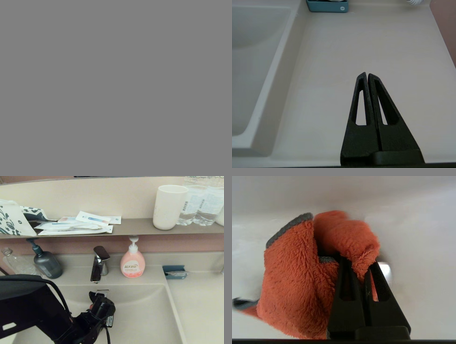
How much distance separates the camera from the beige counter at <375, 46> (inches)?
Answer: 15.2
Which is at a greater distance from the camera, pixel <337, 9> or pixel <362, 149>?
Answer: pixel <337, 9>
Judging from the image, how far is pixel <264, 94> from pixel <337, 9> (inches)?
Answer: 13.5
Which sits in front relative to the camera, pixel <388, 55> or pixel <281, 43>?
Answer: pixel <281, 43>
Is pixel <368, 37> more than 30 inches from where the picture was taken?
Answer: No
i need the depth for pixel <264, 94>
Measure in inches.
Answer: 9.9
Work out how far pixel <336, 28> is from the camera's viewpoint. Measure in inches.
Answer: 17.1
